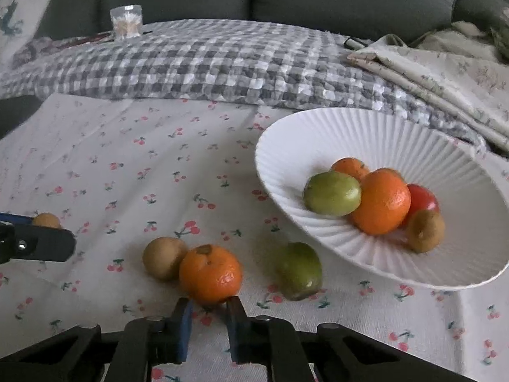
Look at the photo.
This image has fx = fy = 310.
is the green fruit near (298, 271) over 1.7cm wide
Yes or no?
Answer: yes
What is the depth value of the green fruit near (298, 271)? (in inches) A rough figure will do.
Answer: 7in
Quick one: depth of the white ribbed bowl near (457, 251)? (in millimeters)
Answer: 160mm
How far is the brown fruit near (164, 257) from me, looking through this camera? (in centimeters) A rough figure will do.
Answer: 18cm
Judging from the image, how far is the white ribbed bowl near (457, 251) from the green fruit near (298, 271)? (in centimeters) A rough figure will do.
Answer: 12cm
